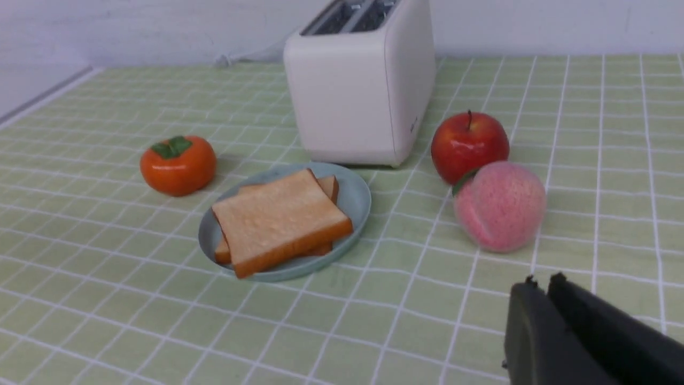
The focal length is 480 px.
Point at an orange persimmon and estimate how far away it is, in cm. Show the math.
Location: (179, 159)
Opposite edges: (143, 178), (214, 153)
Size in pixels = sqrt((214 - 143)^2 + (178 - 153)^2) = 75 px
Physical size: about 9.0 cm
Depth = focal length * physical size / size in pixels = 480 * 9.0 / 75 = 57.6 cm
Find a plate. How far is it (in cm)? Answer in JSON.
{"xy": [355, 191], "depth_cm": 55.1}
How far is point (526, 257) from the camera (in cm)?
44.5
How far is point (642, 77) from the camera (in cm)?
66.8
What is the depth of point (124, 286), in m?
0.505
